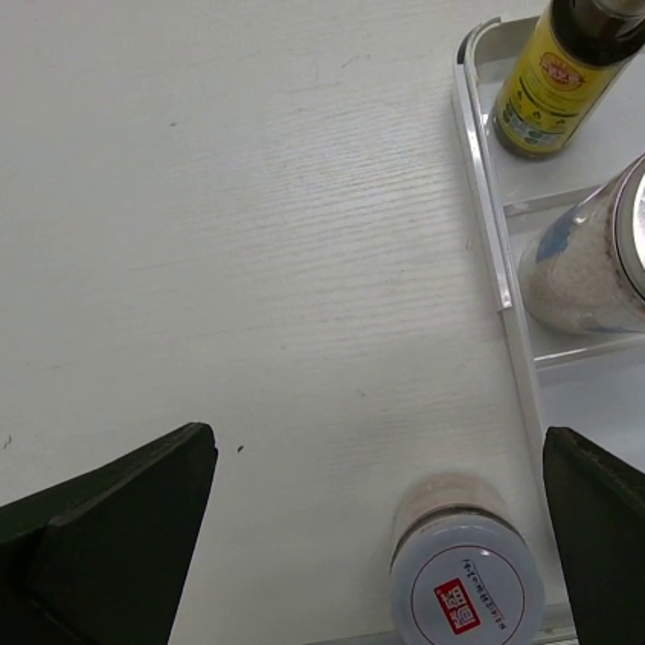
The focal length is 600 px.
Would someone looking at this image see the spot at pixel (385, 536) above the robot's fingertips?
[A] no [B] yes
A
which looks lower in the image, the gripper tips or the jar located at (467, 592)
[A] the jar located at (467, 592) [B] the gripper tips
A
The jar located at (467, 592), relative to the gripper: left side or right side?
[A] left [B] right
B
